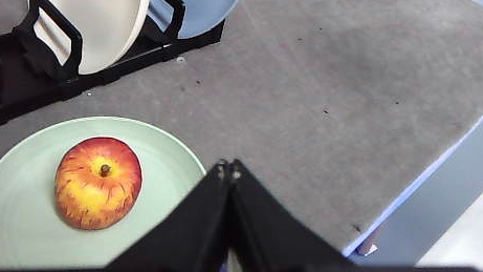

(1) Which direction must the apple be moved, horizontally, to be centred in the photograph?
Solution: Right
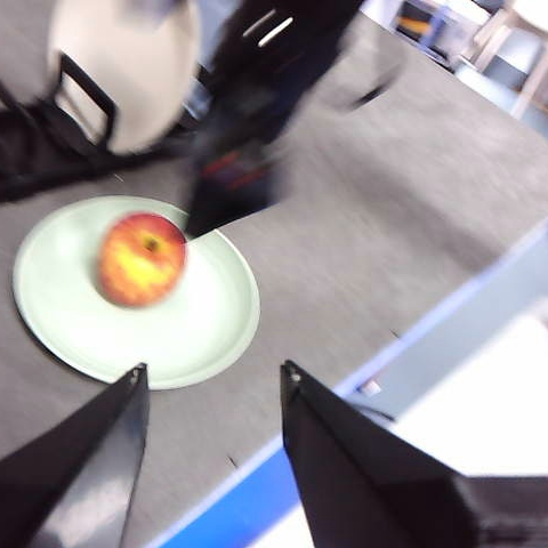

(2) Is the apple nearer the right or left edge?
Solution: Left
